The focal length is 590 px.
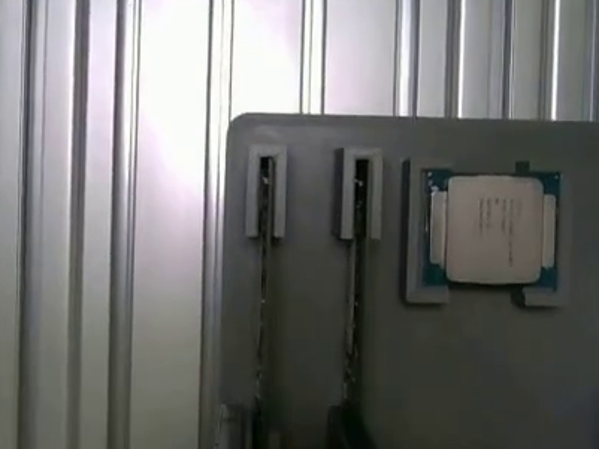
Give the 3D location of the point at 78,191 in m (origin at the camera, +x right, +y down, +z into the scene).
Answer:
(-0.095, -0.014, 0.244)

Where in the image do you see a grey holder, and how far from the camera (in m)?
[483, 404], 0.254 m

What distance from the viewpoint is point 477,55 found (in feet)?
0.84

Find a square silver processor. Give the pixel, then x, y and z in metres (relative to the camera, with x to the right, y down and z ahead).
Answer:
[492,227], at (0.075, 0.001, 0.237)

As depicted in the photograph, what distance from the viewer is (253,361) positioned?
245 millimetres

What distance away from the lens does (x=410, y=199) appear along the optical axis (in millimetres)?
238

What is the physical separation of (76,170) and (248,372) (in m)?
0.11

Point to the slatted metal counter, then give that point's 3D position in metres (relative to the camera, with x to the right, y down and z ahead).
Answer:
(66, 212), at (-0.100, -0.005, 0.243)

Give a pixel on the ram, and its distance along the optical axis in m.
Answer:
(262, 330), 0.243 m

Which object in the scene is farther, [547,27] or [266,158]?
[547,27]

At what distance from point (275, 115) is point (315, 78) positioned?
25 millimetres

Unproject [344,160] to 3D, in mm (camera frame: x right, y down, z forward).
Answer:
(17, -24, 224)

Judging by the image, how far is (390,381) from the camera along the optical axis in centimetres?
25.0

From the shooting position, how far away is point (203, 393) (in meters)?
0.25

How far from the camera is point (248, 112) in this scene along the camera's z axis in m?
0.24

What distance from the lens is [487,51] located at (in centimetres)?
25.6

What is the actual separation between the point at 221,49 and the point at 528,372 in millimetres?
187

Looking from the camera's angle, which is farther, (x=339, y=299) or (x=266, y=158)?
(x=339, y=299)

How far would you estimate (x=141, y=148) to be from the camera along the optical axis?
245 millimetres

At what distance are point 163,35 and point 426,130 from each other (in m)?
0.12
